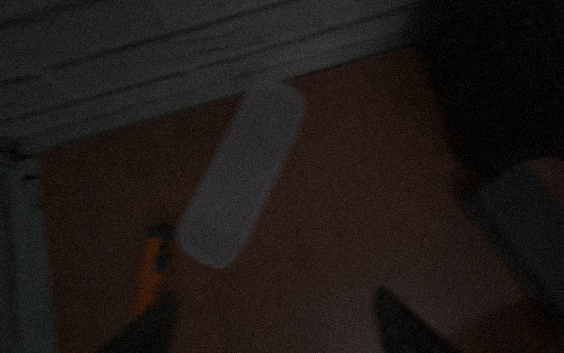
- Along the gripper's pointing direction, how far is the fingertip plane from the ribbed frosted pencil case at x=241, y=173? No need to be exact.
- The ribbed frosted pencil case at x=241, y=173: 0.17 meters.
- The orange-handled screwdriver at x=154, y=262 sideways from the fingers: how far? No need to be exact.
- Best guess: 0.14 meters to the left.
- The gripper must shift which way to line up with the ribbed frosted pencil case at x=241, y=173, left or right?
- It's left for the ribbed frosted pencil case at x=241, y=173.
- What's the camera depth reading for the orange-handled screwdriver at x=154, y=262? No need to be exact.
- I'd estimate 0.22 meters.
